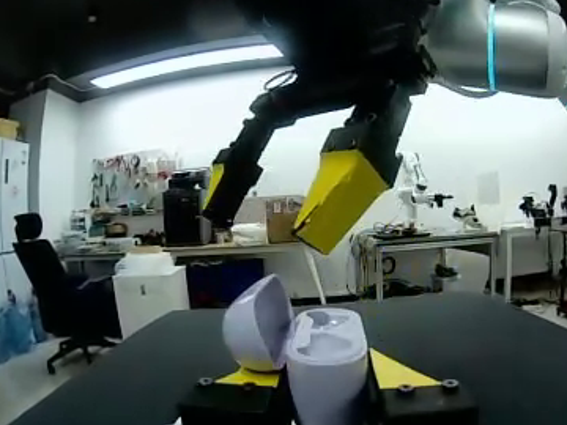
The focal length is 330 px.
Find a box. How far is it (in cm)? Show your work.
Location: (281, 208)
Endpoints: (284, 197), (284, 241)
Size in the image = 241 − 197 = 44 px
True size ≈ 32.8 cm
Distance = focal length × true size / size in the image = 330 × 32.8 / 44 = 246.0 cm
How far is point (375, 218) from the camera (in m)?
3.110
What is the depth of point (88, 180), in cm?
296.9
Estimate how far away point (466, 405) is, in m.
0.072
